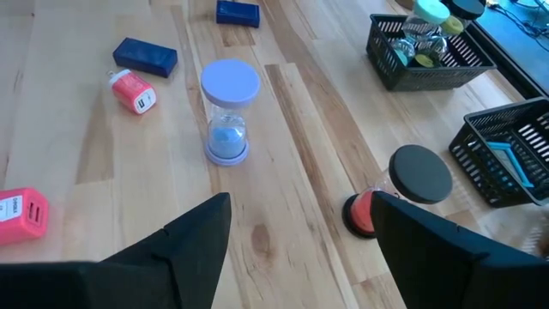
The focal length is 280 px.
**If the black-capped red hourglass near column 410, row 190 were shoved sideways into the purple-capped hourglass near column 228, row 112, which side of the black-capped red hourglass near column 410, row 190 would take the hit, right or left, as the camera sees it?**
Left.

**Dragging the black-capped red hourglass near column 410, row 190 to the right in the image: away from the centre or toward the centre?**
Away from the centre.

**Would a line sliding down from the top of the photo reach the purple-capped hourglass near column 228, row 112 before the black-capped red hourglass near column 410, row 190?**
Yes.

